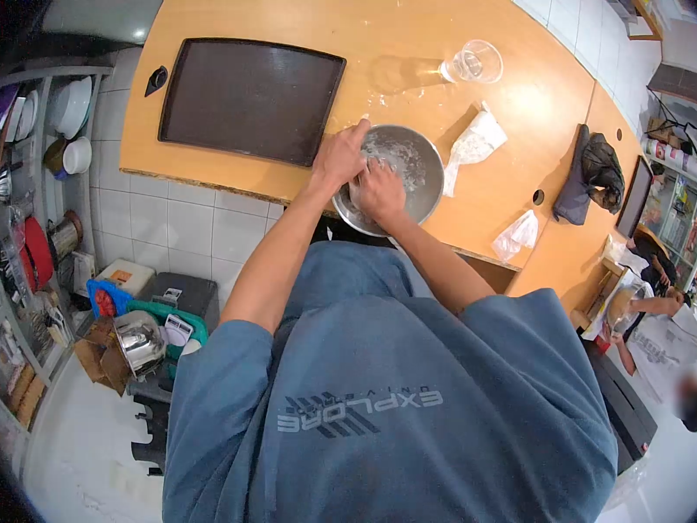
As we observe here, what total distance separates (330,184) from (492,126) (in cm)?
39.0

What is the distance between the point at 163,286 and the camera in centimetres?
118.6

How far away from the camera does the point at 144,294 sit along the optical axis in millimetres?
1041

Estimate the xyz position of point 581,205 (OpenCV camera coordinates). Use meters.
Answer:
(0.667, -0.165, 0.539)

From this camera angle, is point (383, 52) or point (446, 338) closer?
point (446, 338)

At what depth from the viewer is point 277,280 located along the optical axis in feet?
1.06

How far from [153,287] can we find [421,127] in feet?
4.62

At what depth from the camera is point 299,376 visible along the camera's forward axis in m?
0.25

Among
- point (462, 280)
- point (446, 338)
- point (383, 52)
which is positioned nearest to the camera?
point (446, 338)

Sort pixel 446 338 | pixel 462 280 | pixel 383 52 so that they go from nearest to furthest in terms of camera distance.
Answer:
pixel 446 338 → pixel 462 280 → pixel 383 52

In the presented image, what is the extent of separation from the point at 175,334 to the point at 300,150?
1.03 metres

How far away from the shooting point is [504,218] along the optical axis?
624 mm

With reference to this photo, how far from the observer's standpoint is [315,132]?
0.48 m

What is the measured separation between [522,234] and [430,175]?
346 millimetres

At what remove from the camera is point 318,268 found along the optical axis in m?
0.49

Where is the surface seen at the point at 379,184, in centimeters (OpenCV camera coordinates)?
(5.6, -14.4, 48.4)

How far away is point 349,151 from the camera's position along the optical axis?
1.371ft

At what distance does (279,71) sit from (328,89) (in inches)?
4.57

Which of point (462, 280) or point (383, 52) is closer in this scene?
point (462, 280)

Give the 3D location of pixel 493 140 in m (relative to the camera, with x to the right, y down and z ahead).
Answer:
(0.317, -0.271, 0.486)

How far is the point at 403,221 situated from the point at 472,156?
232 mm

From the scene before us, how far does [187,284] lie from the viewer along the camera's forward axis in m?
1.28
